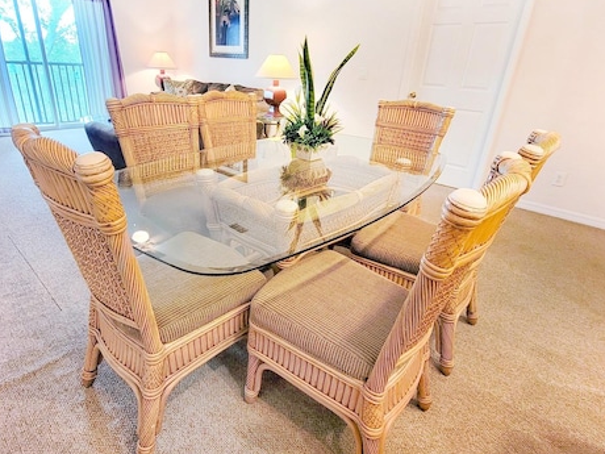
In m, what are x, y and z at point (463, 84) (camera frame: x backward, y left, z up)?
(-3.35, -1.57, 1.40)

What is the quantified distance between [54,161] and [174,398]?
40.1 inches

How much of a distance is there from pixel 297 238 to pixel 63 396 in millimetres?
1069

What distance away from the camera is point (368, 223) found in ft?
4.51

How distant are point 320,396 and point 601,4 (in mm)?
3501

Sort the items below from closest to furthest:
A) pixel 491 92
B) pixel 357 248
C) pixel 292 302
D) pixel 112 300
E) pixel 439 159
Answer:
pixel 112 300 → pixel 292 302 → pixel 357 248 → pixel 439 159 → pixel 491 92

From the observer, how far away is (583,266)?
244cm

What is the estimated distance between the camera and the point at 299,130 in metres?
1.90

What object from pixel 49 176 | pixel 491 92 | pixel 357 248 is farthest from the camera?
pixel 491 92

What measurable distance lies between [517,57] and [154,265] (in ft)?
11.1

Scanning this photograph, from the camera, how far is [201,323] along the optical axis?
41.8 inches

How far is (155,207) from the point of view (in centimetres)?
149

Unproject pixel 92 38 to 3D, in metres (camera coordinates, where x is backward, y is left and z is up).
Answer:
(-4.90, 3.26, 2.92)

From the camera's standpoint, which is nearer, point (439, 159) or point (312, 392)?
point (312, 392)

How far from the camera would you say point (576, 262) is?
249 cm

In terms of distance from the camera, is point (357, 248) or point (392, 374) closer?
point (392, 374)

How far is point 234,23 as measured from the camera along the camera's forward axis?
481 cm

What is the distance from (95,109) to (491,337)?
20.1 feet

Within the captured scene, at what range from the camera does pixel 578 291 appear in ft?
7.09

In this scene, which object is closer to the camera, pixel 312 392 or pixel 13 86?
pixel 312 392

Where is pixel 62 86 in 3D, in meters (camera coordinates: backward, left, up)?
(-4.91, 3.75, 2.20)

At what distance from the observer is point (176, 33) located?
18.8ft

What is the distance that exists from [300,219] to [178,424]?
0.88 meters
